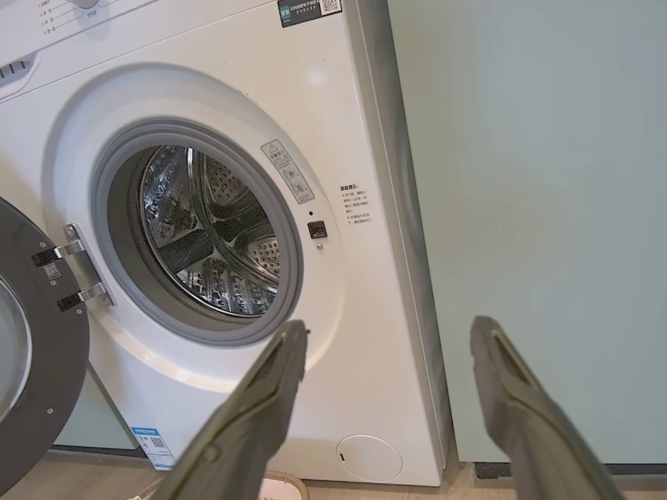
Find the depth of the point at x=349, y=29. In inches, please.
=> 16.5
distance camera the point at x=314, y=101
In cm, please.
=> 45.8
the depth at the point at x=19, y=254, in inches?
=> 23.9
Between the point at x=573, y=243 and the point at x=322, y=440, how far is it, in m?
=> 0.501
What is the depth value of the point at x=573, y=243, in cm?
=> 43.4
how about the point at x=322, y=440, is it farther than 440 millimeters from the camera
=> yes
